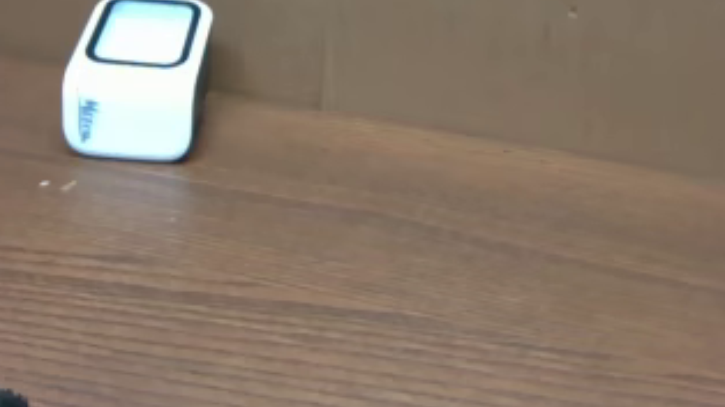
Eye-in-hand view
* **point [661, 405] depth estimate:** 37.2 cm
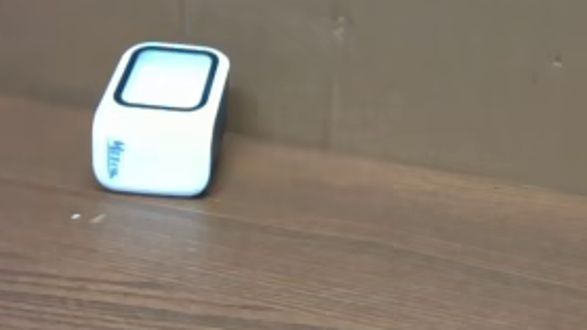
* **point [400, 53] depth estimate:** 60.5 cm
